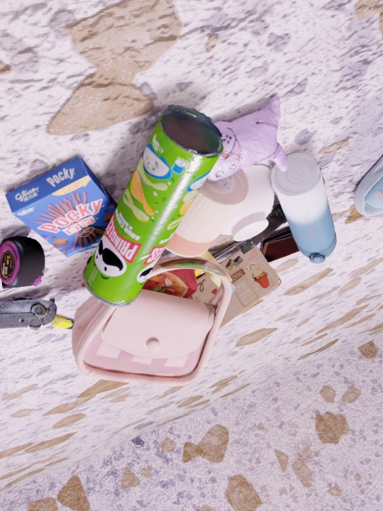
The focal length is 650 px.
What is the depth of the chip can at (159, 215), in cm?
68.7
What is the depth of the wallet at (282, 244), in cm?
114.7
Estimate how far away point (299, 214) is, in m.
0.88
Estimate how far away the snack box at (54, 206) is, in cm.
70.3
